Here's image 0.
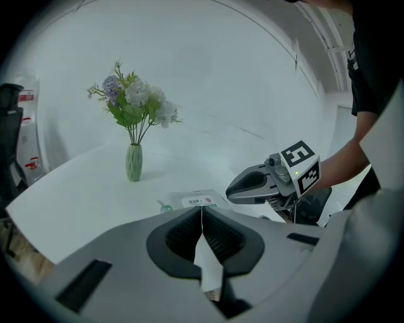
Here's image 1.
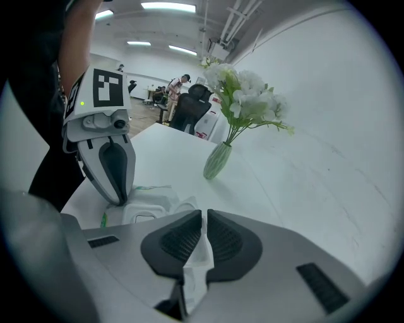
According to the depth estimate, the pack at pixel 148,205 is 134 mm from the camera.
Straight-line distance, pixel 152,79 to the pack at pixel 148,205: 6410 mm.
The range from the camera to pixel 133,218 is 108 mm.
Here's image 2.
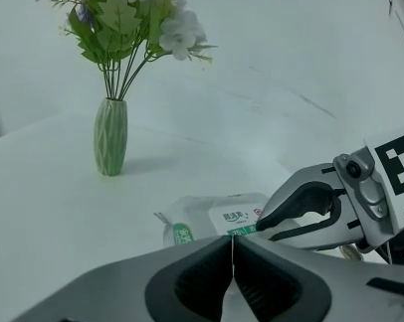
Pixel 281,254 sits 67 mm from the camera.
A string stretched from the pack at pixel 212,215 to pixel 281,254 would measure 113 mm.
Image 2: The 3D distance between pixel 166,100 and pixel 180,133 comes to 134 mm.
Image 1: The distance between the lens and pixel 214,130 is 1763 mm.
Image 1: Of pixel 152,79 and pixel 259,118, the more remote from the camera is pixel 152,79.
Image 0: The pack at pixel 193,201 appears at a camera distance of 246 mm.
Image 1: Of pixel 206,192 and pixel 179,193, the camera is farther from pixel 206,192.
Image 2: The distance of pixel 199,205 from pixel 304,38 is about 736 mm.
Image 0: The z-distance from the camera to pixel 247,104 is 606 mm.
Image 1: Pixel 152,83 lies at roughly 3948 mm from the camera.
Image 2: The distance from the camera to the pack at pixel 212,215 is 175 mm.
